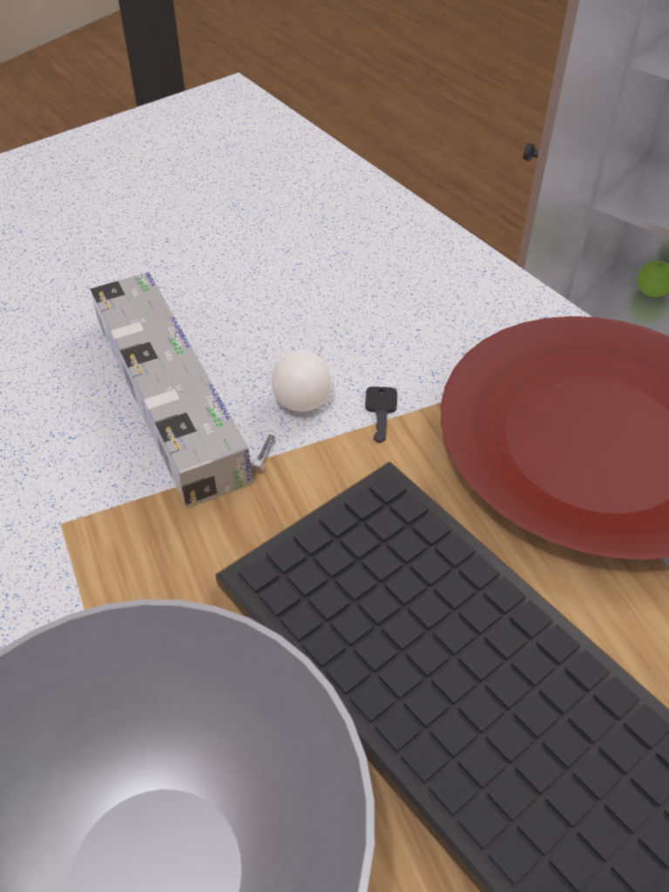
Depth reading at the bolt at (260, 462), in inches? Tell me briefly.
Around 21.6 inches.
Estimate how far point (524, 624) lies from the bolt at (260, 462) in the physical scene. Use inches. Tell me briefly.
Straight line: 7.4 inches.
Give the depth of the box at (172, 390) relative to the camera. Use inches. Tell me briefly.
Maybe 21.7 inches.
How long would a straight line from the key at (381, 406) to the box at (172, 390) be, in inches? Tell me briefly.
They're about 5.4 inches apart.
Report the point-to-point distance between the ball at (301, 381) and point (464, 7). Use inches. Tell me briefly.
115.5 inches or so.
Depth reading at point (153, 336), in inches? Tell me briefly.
Depth: 23.0 inches.
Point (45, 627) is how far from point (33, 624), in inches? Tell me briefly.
approx 4.1 inches
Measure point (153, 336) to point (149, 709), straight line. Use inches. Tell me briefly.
~10.1 inches
